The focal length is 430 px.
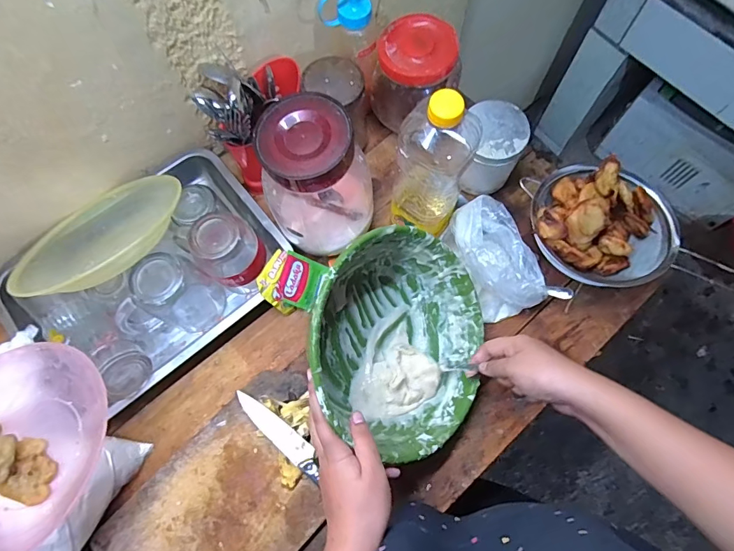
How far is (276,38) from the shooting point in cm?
60.3

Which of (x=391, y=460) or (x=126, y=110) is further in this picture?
(x=126, y=110)

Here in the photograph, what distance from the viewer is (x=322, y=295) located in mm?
402

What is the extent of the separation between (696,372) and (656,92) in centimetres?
80.8

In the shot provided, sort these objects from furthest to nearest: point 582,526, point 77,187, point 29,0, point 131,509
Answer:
point 77,187, point 131,509, point 29,0, point 582,526

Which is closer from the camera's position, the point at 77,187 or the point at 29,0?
the point at 29,0

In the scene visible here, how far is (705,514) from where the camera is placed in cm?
32.6

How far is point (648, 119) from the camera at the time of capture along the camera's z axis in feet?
4.179

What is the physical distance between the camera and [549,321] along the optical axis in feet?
1.903

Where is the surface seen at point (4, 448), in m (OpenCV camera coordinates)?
(-0.379, 0.181, 0.454)

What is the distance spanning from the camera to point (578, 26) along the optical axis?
1.153m

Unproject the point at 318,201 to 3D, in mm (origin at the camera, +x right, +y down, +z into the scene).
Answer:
(-67, -102, 596)

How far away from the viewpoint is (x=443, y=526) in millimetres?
422

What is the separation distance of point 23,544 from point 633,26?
1439mm

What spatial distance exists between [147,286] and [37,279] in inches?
4.69

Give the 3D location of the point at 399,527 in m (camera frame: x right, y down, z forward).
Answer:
(0.029, 0.225, 0.390)

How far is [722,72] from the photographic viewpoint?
0.959 m

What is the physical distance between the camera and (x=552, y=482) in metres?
1.177

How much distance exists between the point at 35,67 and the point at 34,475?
411 mm

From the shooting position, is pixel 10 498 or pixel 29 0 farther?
pixel 10 498

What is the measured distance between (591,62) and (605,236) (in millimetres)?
892

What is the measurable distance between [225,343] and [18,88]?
13.69 inches

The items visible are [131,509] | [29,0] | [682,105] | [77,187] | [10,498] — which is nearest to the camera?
[29,0]
